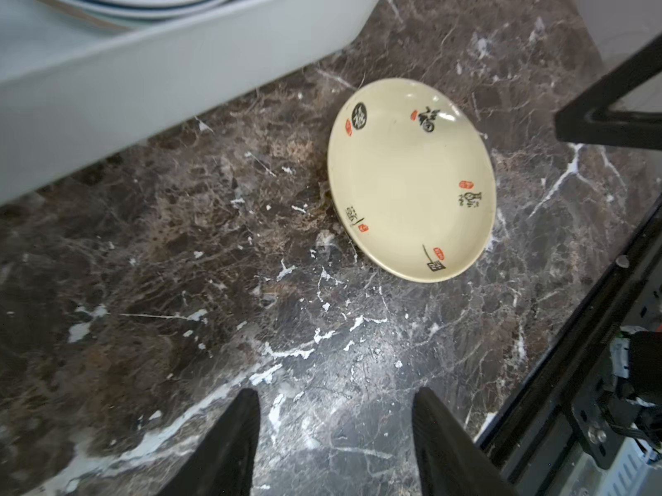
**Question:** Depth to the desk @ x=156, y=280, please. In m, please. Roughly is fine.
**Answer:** 0.16 m

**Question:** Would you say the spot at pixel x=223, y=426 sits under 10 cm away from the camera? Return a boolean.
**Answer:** true

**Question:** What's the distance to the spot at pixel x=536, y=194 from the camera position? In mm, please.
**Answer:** 282 mm

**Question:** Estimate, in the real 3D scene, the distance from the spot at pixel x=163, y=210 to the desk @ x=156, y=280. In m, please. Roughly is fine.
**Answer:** 0.04 m

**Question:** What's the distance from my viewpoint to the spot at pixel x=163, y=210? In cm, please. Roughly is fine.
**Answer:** 17 cm

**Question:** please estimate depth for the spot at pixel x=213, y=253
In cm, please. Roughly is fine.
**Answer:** 17 cm

